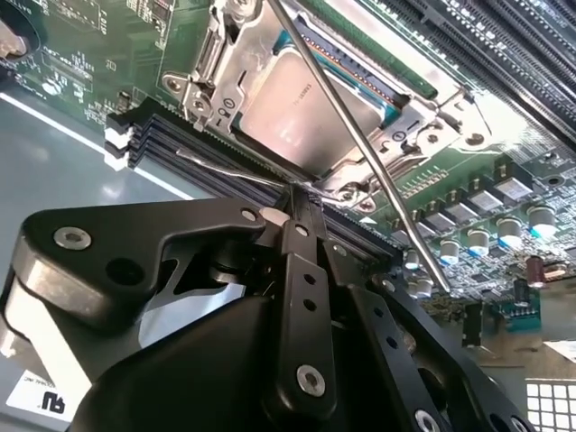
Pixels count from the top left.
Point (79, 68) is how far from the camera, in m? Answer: I'd say 0.146 metres.
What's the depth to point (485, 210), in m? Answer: About 0.130 metres.
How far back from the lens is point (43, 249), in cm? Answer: 6.3 centimetres, roughly.
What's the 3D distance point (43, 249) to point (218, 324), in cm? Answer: approx 3.5 centimetres
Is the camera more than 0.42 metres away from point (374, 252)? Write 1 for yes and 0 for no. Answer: 0
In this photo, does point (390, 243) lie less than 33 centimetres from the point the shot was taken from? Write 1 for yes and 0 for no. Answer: 1
